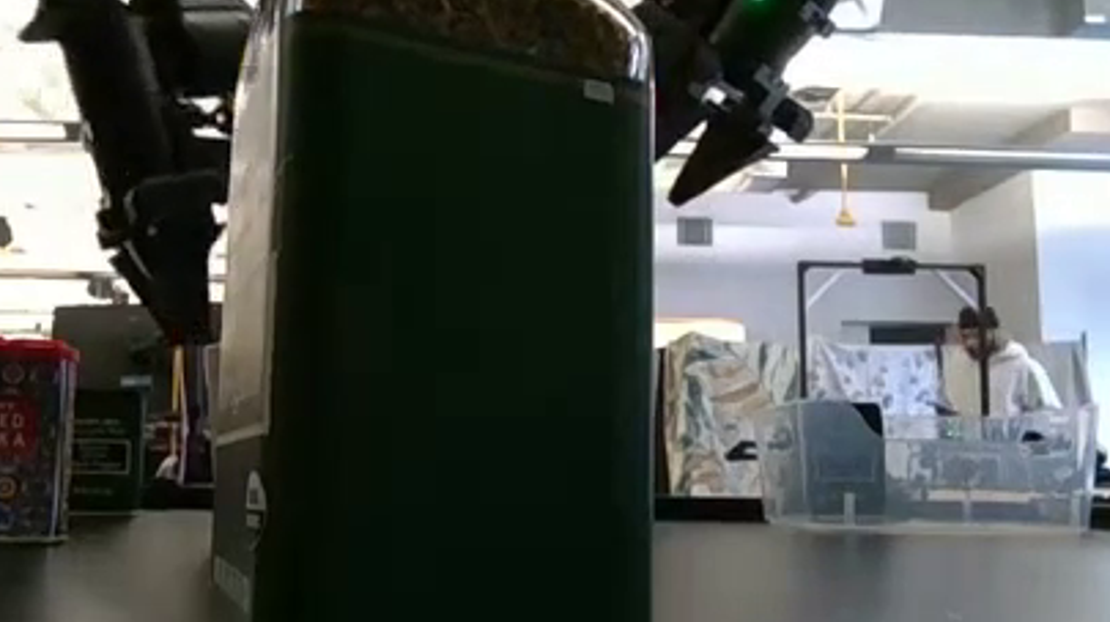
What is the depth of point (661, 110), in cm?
54.5
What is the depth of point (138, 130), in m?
0.552
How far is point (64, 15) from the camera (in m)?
0.535
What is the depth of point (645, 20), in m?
0.502
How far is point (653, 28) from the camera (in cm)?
49.9
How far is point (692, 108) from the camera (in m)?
0.519
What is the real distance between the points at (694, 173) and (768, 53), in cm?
10.4
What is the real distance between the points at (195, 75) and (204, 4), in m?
0.058
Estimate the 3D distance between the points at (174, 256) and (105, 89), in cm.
10.9
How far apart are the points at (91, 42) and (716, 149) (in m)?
0.408
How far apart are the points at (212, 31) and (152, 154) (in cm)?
9.8
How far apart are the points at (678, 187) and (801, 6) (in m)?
0.146
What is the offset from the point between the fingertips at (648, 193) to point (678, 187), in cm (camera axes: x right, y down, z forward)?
2.6, -0.9, 2.4
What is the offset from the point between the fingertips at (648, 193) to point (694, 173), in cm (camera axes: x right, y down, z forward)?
3.6, -1.7, 1.7
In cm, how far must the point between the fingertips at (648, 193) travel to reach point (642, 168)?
4.4
